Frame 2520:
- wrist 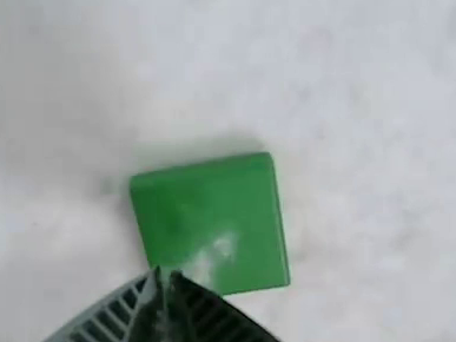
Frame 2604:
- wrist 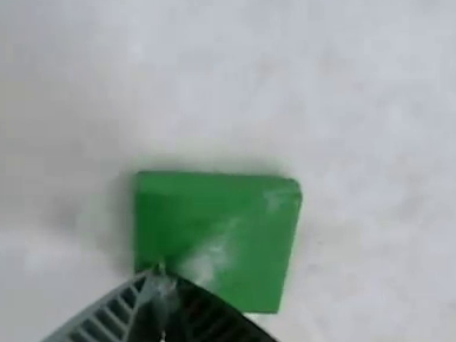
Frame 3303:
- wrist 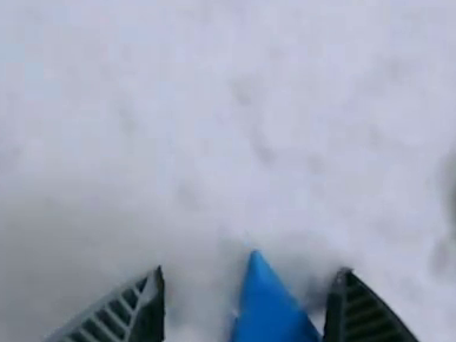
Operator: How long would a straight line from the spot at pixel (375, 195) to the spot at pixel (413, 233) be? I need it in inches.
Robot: 0.5 in
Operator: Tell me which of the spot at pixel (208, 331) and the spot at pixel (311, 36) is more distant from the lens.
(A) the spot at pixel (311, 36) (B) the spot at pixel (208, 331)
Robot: B
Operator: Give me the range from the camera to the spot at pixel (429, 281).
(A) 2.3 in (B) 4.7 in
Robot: B
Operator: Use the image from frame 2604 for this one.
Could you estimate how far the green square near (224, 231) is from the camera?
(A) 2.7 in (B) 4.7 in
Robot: B
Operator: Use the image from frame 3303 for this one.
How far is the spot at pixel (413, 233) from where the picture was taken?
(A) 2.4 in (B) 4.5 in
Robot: B
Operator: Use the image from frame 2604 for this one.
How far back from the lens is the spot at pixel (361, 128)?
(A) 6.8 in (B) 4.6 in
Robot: B
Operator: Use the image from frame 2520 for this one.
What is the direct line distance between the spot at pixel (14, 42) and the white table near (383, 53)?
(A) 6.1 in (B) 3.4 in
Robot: B
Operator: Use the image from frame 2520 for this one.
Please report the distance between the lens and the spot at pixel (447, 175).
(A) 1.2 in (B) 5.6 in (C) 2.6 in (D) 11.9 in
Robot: B
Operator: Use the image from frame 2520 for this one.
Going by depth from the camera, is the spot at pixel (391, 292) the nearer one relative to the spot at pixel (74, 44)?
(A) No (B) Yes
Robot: A
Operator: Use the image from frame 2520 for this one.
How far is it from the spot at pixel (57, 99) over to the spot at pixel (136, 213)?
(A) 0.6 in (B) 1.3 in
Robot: B
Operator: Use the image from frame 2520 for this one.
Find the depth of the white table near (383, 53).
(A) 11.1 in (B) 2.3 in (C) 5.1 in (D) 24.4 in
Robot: C
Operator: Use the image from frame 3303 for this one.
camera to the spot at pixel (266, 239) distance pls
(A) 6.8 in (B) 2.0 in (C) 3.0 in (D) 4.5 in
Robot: D
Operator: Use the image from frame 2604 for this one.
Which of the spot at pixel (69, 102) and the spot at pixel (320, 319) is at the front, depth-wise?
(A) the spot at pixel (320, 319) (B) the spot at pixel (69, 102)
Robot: B
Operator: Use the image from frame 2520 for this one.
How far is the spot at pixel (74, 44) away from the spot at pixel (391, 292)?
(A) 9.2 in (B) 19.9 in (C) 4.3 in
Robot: C
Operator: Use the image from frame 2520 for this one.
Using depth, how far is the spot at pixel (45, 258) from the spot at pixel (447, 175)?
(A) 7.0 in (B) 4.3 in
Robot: B
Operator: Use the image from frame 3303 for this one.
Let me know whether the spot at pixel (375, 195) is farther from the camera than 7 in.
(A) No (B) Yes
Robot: A
